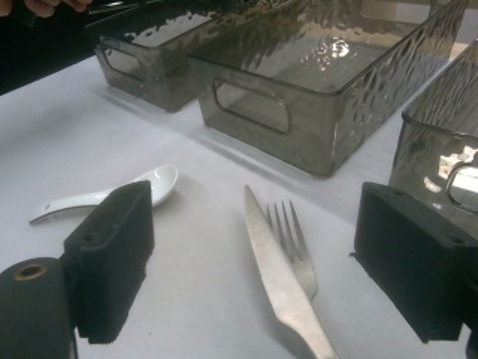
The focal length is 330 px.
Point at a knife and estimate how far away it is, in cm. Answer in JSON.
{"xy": [290, 302], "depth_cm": 17.4}
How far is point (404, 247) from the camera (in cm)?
7.9
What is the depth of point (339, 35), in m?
0.443
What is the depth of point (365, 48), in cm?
41.7
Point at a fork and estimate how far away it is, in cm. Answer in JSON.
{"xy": [295, 246], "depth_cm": 22.0}
